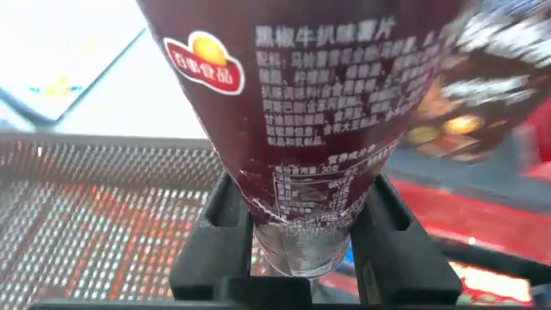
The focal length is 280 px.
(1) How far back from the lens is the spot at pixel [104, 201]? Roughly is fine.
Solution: 37 centimeters
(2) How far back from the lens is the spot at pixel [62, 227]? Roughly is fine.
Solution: 35 centimeters
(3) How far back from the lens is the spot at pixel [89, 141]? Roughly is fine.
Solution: 34 centimeters
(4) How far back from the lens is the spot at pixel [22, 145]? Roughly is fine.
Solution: 35 centimeters
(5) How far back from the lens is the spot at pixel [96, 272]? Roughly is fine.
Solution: 32 centimeters
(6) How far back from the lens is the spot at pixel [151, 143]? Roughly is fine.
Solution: 33 centimeters
